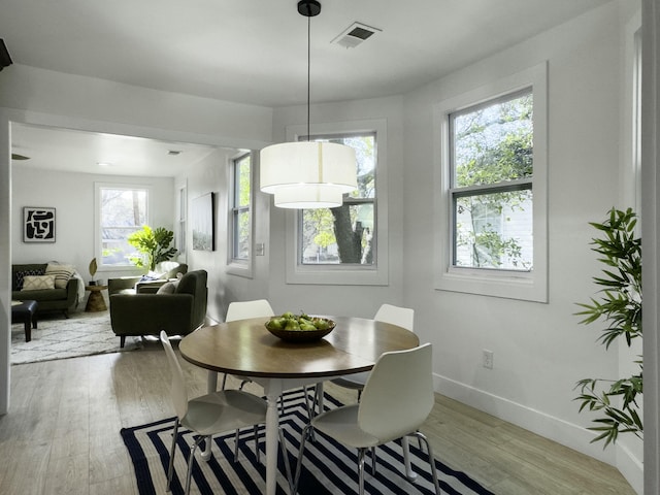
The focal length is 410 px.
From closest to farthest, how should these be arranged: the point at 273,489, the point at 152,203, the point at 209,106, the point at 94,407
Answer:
the point at 273,489
the point at 94,407
the point at 209,106
the point at 152,203

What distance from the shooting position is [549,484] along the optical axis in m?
2.02

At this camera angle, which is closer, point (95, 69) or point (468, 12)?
point (468, 12)

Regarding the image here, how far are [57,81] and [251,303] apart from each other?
7.13 feet

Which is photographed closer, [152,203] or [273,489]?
[273,489]

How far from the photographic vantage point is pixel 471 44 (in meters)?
2.66

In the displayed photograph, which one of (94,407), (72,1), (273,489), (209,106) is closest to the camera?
(273,489)

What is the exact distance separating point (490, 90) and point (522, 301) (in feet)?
4.71

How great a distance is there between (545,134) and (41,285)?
6802 mm

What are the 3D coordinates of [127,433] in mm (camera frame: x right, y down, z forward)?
(-1247, 1145, 2541)

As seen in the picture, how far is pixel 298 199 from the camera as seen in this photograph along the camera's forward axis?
2.30m

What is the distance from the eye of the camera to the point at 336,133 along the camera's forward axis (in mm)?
3744

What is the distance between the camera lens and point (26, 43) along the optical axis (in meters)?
2.61

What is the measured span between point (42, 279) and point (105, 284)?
1.36 m

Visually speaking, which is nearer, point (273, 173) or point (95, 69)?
point (273, 173)

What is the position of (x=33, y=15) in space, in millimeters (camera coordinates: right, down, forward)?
(-1645, -1284, 2291)

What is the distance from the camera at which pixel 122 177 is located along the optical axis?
302 inches

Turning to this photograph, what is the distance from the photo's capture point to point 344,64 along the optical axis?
295 centimetres

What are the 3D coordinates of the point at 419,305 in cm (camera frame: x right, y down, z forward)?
(73, 48, 340)

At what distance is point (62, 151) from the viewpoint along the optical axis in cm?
570

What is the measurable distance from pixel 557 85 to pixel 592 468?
213 centimetres

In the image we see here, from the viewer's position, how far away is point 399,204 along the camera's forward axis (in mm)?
3520

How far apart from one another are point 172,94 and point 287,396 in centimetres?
265
